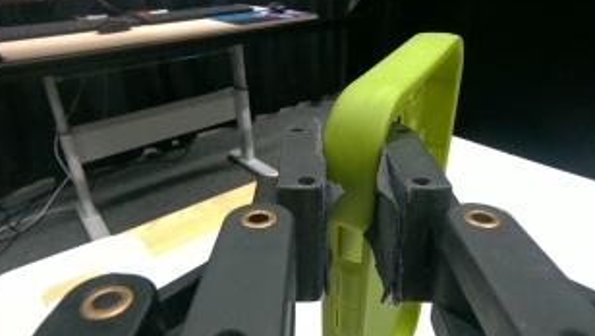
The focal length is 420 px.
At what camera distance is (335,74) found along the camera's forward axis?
279.8 cm

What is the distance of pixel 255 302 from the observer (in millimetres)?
58

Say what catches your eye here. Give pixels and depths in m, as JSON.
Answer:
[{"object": "keyboard", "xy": [55, 31], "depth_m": 1.319}, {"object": "white-legged desk", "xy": [149, 47], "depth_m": 1.115}]

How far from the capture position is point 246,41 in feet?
4.246

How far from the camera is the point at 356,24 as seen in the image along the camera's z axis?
58.39 inches

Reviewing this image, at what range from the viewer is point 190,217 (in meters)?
0.542

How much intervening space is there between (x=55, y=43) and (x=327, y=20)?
82.9cm

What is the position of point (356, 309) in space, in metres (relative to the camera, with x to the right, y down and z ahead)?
(0.016, 0.038, 0.111)

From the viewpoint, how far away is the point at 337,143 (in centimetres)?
9.9

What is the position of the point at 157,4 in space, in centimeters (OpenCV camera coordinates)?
(-58.5, -68.4, 179.0)

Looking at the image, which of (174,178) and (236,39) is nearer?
(236,39)

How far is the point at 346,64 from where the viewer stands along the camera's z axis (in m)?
1.583

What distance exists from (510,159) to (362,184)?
0.582 meters

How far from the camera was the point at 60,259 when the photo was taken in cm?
29.5

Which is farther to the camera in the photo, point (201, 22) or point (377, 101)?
point (201, 22)

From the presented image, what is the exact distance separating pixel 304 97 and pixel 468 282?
8.832 feet

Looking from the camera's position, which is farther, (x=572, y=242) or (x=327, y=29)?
(x=327, y=29)

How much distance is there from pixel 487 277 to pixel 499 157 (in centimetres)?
61.4
